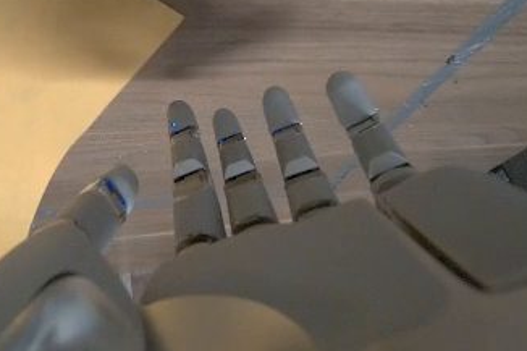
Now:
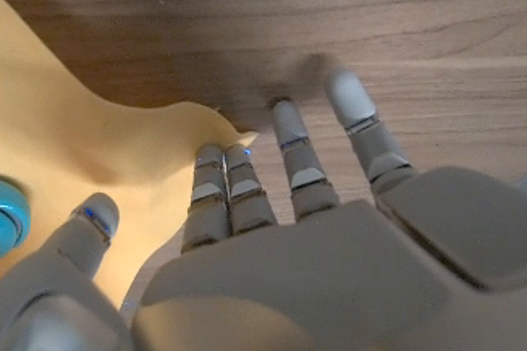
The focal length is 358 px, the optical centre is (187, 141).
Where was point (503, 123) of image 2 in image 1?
[381, 54]
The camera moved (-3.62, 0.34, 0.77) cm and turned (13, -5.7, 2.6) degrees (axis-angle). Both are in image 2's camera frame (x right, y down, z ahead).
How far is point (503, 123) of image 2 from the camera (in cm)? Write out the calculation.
In image 1: (381, 54)
Lens distortion: small, but non-square pixels can throw off triangulation
Estimated depth ≈ 18.0 cm
